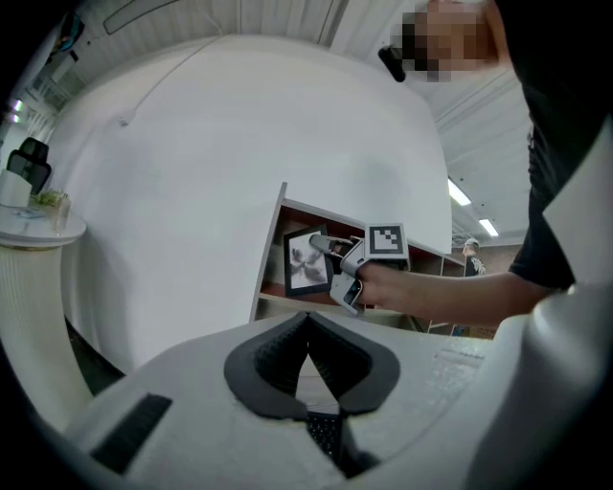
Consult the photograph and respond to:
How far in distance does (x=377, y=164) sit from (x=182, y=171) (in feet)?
2.556

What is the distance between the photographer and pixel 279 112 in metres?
0.475

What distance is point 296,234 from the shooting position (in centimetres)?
34.7

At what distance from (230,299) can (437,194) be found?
3.693 ft

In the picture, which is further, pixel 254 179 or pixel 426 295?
pixel 254 179

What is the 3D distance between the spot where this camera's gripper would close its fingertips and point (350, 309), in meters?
0.133

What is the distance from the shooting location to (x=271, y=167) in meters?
0.456

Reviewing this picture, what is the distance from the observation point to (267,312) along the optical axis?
42.4 cm

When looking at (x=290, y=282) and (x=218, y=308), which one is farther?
(x=218, y=308)

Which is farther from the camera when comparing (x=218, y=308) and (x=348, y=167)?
(x=348, y=167)

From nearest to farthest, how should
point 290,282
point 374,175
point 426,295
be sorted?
1. point 426,295
2. point 290,282
3. point 374,175

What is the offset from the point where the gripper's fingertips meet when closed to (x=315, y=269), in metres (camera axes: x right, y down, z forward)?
(0.008, 0.001, 0.184)

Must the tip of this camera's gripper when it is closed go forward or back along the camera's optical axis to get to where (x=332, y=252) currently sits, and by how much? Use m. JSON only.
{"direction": "forward", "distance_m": 0.151}

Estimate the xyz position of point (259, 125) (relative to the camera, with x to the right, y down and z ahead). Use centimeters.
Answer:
(-18.9, -45.6, 45.4)

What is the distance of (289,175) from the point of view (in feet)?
1.535

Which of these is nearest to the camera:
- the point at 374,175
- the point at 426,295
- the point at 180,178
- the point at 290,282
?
the point at 426,295

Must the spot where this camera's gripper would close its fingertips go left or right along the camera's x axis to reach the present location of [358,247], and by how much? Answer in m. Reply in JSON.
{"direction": "right", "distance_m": 0.074}

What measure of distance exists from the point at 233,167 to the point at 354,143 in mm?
505

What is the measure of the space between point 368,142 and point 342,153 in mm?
178

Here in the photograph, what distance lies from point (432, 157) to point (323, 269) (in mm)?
1072

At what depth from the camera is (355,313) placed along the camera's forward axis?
0.708 ft

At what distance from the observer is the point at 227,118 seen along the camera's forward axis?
427 mm

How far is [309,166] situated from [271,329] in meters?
0.527

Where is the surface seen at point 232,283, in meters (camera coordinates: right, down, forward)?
(-0.232, 0.125, 0.406)

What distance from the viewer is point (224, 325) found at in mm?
389

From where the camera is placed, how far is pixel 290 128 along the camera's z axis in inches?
18.94

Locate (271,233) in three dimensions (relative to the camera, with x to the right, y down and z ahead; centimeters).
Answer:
(-7.9, -2.2, 31.0)
